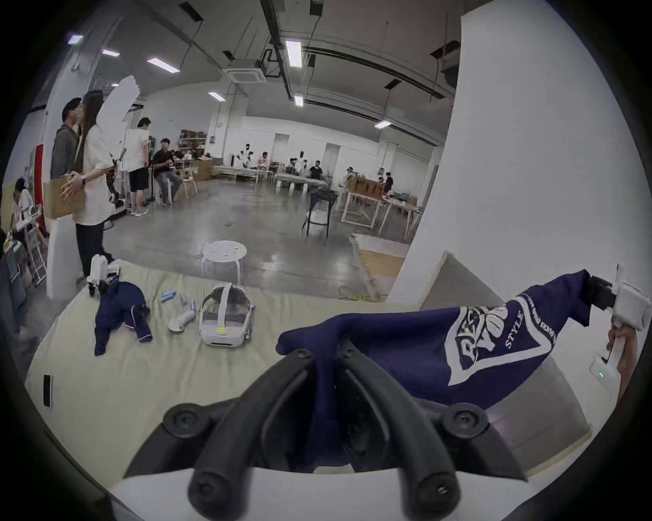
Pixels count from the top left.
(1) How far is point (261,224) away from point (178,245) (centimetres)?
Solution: ~143.7 cm
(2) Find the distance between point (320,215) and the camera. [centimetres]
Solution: ~297.6 cm
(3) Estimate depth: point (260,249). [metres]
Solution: ~2.336 m
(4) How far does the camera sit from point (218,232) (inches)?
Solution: ~98.0 in
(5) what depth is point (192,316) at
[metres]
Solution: ~0.635 m
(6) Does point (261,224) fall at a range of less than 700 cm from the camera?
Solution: yes
